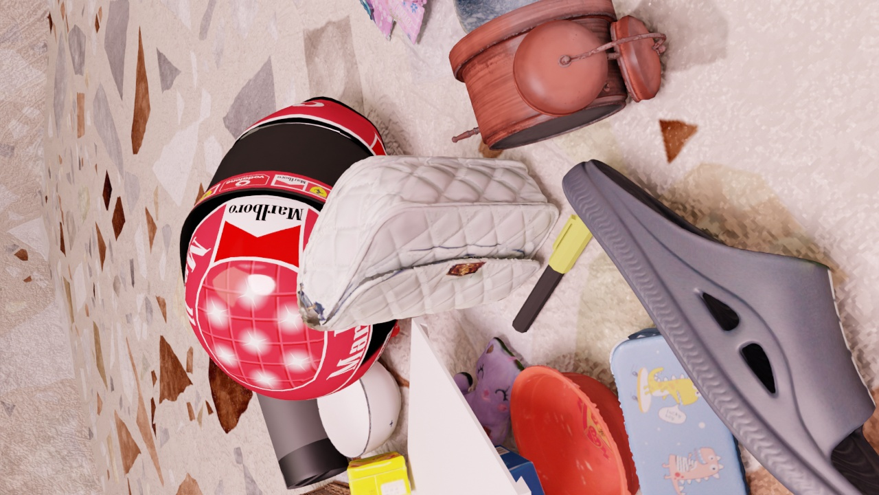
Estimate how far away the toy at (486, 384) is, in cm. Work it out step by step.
Edge pixels: (457, 372), (502, 444)
True size: about 7.7 cm
Apparent size = sqrt((502 - 457)^2 + (444 - 372)^2) = 85 px
Focal length: about 630 px
Depth = focal length * true size / apparent size = 630 * 7.7 / 85 = 57.1 cm
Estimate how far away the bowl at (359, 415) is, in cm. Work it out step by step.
Edge pixels: (327, 436), (400, 390)
True size: about 9.8 cm
Apparent size = sqrt((400 - 327)^2 + (436 - 390)^2) = 86 px
Depth = focal length * true size / apparent size = 630 * 9.8 / 86 = 71.8 cm
